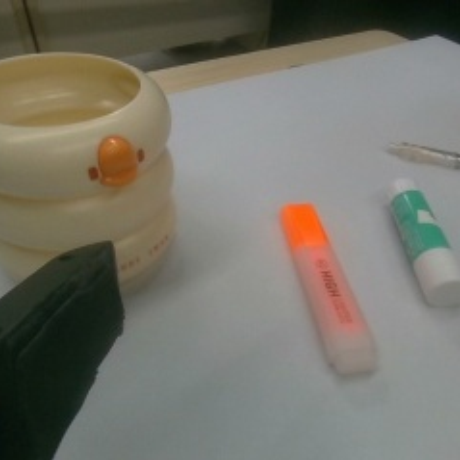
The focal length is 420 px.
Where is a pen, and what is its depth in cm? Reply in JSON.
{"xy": [416, 153], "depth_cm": 36.1}
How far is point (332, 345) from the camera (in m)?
0.211
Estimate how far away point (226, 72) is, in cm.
51.2
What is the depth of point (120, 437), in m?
0.179
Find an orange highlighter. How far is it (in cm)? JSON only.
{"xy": [345, 333], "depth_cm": 21.2}
